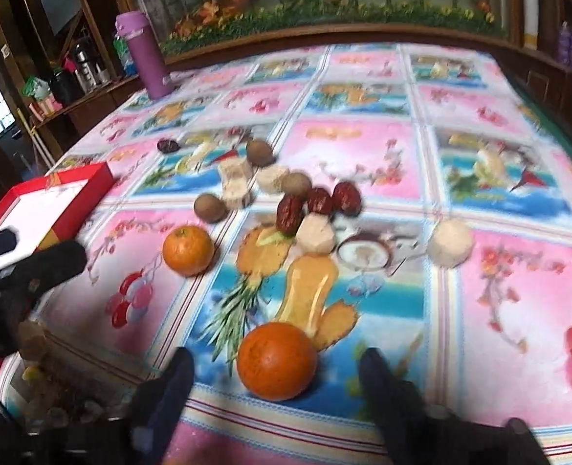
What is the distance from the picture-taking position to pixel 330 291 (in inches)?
6.22

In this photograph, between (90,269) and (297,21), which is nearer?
(90,269)

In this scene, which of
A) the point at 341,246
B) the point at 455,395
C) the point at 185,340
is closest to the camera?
the point at 455,395

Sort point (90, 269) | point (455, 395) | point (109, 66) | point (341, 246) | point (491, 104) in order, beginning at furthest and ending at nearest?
point (109, 66) > point (491, 104) > point (90, 269) > point (341, 246) > point (455, 395)

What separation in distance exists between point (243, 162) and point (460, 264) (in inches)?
6.98

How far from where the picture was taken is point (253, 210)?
21.9 centimetres

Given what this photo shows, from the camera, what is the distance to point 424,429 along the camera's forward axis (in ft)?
0.200

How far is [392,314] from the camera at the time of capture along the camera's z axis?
14.1cm

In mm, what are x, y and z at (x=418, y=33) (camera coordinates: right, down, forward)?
(542, -841, 955)

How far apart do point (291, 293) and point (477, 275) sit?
0.357ft

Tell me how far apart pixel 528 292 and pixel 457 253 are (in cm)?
5.4

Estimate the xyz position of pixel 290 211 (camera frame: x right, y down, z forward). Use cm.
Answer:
(0.3, -1.3, 19.0)

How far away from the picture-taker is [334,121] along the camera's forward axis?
0.301 metres

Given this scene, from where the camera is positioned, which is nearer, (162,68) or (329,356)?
(329,356)

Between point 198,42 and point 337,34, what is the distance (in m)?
0.658

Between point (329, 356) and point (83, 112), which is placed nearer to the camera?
point (329, 356)

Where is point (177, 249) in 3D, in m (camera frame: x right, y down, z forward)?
(-0.064, 0.009, 0.170)

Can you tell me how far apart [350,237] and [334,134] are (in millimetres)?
139

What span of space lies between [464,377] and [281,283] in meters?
0.110

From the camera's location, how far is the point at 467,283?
0.474 feet

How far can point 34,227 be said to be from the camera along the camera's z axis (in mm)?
282

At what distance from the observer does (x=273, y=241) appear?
0.632 ft

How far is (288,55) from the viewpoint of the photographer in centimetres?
54.9
